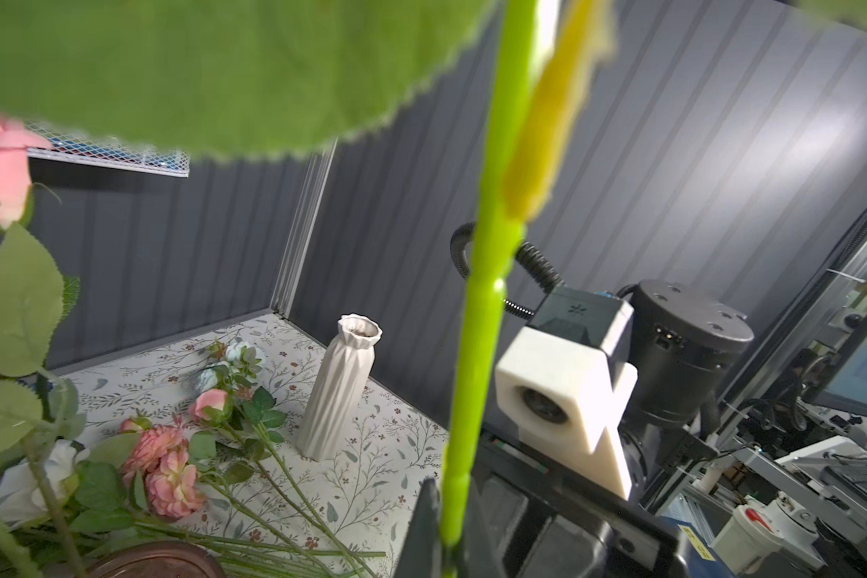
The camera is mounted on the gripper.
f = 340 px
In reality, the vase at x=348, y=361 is 7.6 cm wide.
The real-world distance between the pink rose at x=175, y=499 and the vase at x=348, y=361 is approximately 25.4 cm.
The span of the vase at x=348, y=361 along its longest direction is 24.7 cm.
